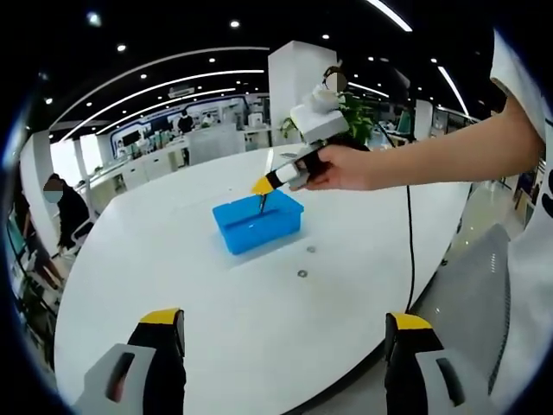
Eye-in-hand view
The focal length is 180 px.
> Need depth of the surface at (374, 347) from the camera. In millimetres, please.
178
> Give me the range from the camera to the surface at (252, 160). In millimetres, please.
912
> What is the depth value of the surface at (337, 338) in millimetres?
199
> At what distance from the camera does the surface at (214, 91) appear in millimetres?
3768
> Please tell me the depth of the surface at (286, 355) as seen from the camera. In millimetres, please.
184
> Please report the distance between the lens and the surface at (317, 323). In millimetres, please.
220
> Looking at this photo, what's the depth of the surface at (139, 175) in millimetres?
1867
